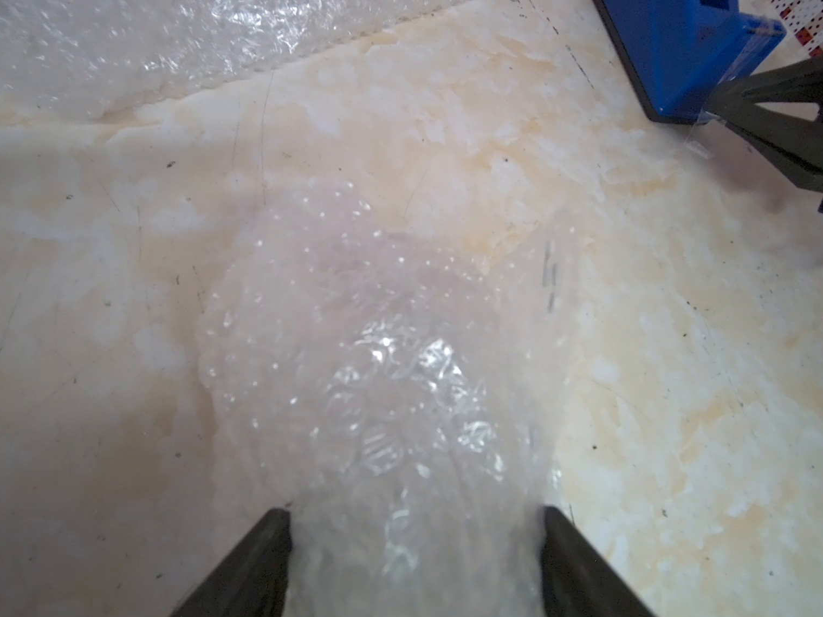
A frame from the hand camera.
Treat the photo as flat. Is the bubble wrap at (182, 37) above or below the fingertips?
above
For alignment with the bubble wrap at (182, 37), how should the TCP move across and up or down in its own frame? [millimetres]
100 millimetres left, then 121 millimetres up
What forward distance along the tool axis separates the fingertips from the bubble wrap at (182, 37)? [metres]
0.134 metres
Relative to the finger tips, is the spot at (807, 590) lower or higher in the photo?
lower
